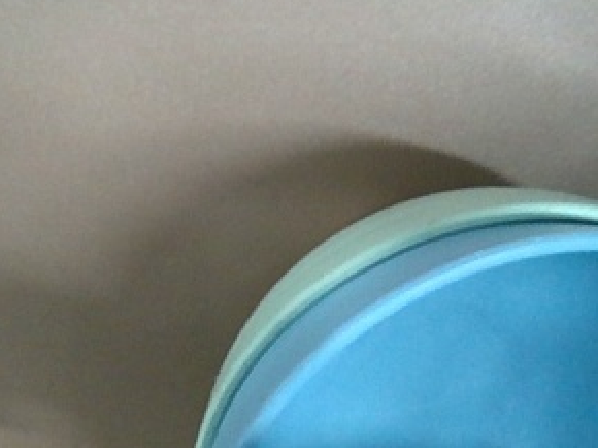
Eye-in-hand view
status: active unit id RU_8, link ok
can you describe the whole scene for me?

two round bowls, a blue one sitting inside a pale green one, are cut off by the edge of the photo. they rest on a plain greyish-brown surface with a soft shadow beside them. nothing else is clearly in view, and the image is a bit blurry.

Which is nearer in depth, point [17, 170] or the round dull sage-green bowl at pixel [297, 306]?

round dull sage-green bowl at pixel [297, 306]

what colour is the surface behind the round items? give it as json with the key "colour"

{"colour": "greyish brown"}

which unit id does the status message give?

the status message gives the unit id as RU_8.

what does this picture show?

a blue bowl nested inside a pale green one, partly in view on a plain surface.

